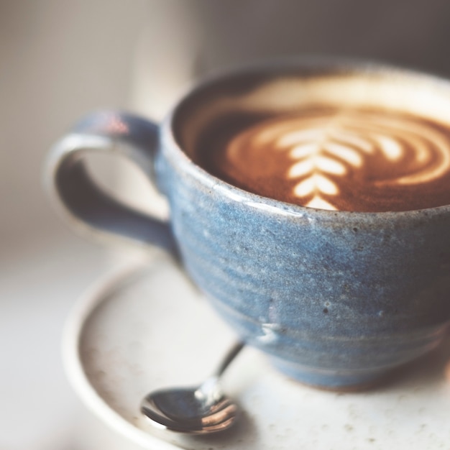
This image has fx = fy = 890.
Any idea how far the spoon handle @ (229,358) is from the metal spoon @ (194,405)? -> 25 mm
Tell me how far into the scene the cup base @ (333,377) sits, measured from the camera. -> 262 mm
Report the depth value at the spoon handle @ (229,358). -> 278 mm
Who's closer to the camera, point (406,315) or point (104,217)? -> point (406,315)
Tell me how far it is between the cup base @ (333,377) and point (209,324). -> 53 mm
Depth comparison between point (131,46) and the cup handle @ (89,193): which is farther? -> point (131,46)
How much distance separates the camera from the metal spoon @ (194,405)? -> 257 mm
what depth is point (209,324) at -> 298 mm
